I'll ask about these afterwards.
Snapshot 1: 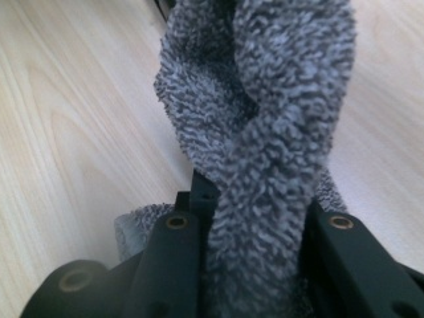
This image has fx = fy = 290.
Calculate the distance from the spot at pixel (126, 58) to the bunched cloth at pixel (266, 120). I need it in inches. 5.3
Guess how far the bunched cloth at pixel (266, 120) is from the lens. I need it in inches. 2.7
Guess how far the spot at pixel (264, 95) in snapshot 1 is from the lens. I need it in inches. 2.8
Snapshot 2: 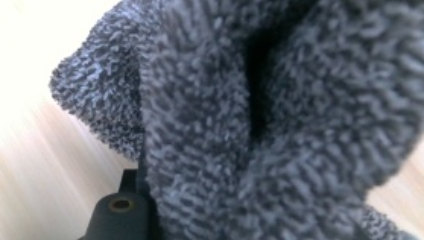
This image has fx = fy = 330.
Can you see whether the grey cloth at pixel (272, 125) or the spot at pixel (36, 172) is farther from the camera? spot at pixel (36, 172)
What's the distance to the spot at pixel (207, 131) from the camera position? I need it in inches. 2.8
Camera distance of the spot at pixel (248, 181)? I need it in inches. 2.7
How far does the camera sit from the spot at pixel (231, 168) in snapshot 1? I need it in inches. 3.0
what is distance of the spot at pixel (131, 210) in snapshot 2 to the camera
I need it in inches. 2.9
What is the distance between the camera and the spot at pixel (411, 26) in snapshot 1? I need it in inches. 6.2
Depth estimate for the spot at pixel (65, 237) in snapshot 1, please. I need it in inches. 5.7
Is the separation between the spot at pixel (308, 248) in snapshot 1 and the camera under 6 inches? yes
